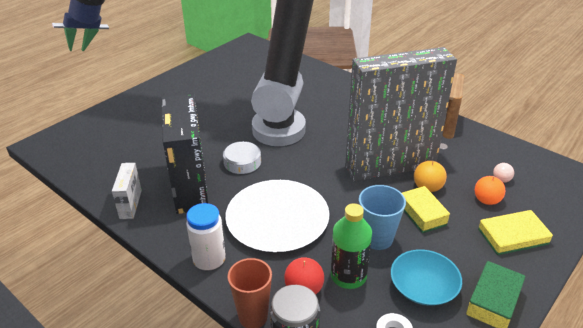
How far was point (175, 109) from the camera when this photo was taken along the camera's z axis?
1110mm

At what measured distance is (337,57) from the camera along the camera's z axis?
263.5 centimetres

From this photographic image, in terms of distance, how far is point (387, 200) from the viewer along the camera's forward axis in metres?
1.06

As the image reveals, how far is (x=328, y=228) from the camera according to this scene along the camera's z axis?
1102 millimetres

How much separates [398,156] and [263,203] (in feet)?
1.03

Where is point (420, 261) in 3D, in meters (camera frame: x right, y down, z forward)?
(0.238, 0.180, 1.011)

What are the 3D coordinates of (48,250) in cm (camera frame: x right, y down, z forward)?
(-101.0, 35.9, 229.4)

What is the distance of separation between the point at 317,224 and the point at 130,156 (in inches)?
19.33

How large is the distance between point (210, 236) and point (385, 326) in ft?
1.09

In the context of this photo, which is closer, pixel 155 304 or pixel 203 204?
pixel 203 204

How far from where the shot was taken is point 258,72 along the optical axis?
5.261ft

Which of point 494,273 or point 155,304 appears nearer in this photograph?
point 494,273

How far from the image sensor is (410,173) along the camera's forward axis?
48.68 inches

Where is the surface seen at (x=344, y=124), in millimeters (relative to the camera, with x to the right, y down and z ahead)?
(133, -99, 1389)

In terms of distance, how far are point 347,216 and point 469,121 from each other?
638mm

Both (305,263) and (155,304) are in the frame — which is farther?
(155,304)

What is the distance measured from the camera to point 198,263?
1005 millimetres

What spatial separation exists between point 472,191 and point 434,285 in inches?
11.40

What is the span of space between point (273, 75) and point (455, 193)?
47.4 cm

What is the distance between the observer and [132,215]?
3.678 feet

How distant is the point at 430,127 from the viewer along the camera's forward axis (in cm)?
117.4
